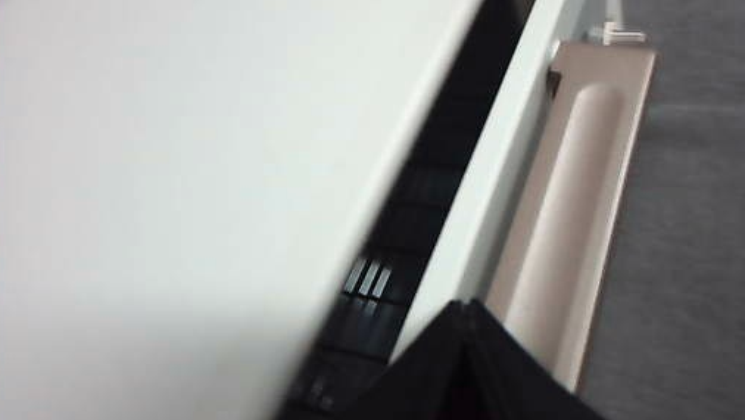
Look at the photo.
Projected onto the approach axis, the distance from the fingertips to the tan handle located at [569, 232] comes to 3.4 centimetres.
The side of the gripper that the tan handle located at [569, 232] is on is the right.
